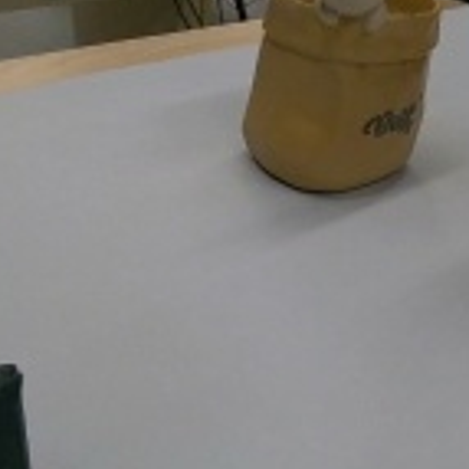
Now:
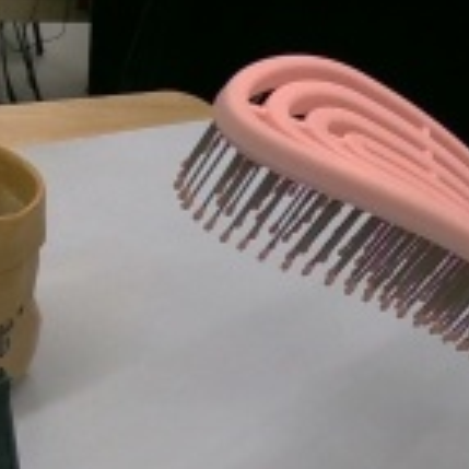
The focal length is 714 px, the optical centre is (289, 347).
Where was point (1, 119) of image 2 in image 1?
hidden
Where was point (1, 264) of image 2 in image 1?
[419, 51]
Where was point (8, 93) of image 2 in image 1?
hidden
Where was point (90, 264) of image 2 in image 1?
hidden
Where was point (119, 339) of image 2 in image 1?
[462, 147]
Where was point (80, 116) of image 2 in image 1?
hidden
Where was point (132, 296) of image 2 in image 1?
[461, 122]
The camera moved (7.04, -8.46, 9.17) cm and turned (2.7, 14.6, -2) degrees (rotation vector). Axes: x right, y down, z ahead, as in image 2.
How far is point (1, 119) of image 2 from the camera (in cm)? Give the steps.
Same point in image 1: hidden, so can't triangulate
Depth ≈ 49.1 cm
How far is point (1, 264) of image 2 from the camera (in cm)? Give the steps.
Same point in image 1: (419, 51)
Lens distortion: small
Without the rotation = (419, 51) rotated by (-2.7, -14.6, 2) degrees = (244, 95)
Disparity in x = 244 − 1 = 243 px
Pixels from centre = 244 − 289 = -45 px
Depth = (focal length × move right − pixels from centre × move ahead) ÷ disparity = (714 × 7.04 − (-45) × 9.17) ÷ 243 = (5026.56 − (-412.65)) ÷ 243 = 5439.21 ÷ 243 = 22.4 cm
